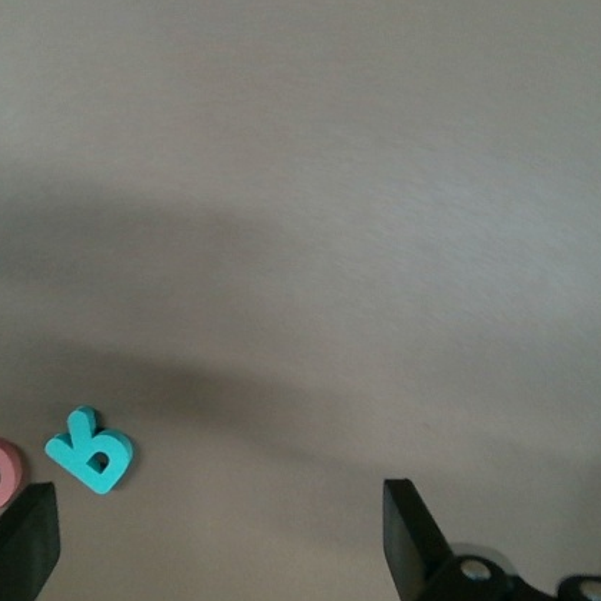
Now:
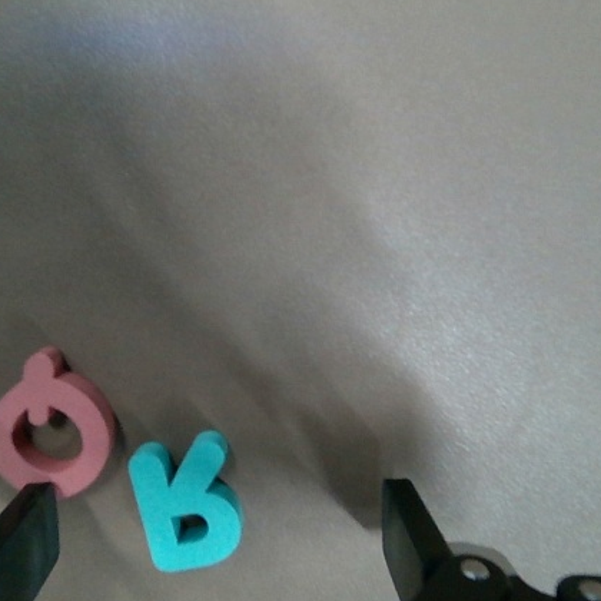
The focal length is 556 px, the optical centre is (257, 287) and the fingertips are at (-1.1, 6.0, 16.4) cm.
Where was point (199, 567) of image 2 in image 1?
[119, 478]
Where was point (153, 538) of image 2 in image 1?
[86, 479]
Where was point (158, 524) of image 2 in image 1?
[82, 471]
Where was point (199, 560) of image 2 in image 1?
[116, 474]
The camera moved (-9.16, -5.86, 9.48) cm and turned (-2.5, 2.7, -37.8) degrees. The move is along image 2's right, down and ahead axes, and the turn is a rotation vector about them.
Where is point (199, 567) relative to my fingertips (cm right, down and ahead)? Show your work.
Same point in image 1: (119, 478)
Lens distortion: small
Corrected for the turn = (119, 478) rotated by (2.5, -2.7, 37.8) degrees = (12, 323)
Shift in y = 323 - 567 = -244 px
Pixels from centre = 323 - 287 = 36 px
Depth = (focal length * move down - pixels from centre * move ahead) / shift = (556 * (-5.86) - 36 * 9.48) / (-244) = (-3258.16 - 341.28) / (-244) = -3599.44 / (-244) = 14.8 cm
Right of the camera = (x - centre x) * depth / focal length = (199 - 257) * 14.8 / 556 = -1.5 cm
Down from the camera = (y - centre y) * depth / focal length = (567 - 287) * 14.8 / 556 = 7.5 cm
Offset = (right, down, depth) - fingertips = (-1.5, 7.5, 14.8) - (-1.1, 6.0, 16.4) = (-0.4, 1.5, -1.6) cm
Between the fingers? maybe
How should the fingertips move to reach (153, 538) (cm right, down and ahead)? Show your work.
Same point in image 1: (86, 479)
Lens distortion: small
Corrected for the turn = (86, 479) rotated by (2.5, -2.7, 37.8) degrees = (-15, 303)
Shift in y = 303 - 538 = -235 px
Pixels from centre = 303 - 287 = 16 px
Depth = (focal length * move down - pixels from centre * move ahead) / shift = (556 * (-5.86) - 16 * 9.48) / (-235) = (-3258.16 - 151.68) / (-235) = -3409.84 / (-235) = 14.5 cm
Right of the camera = (x - centre x) * depth / focal length = (153 - 257) * 14.5 / 556 = -2.7 cm
Down from the camera = (y - centre y) * depth / focal length = (538 - 287) * 14.5 / 556 = 6.5 cm
Offset = (right, down, depth) - fingertips = (-2.7, 6.5, 14.5) - (-1.1, 6.0, 16.4) = (-1.6, 0.5, -1.9) cm
Between the fingers? yes
